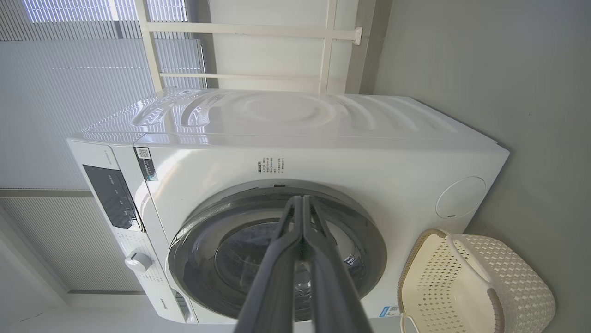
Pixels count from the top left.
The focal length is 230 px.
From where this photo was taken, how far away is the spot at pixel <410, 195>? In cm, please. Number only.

44.7

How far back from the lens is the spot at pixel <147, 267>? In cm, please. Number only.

48.8

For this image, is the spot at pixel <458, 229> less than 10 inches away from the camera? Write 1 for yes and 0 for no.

0

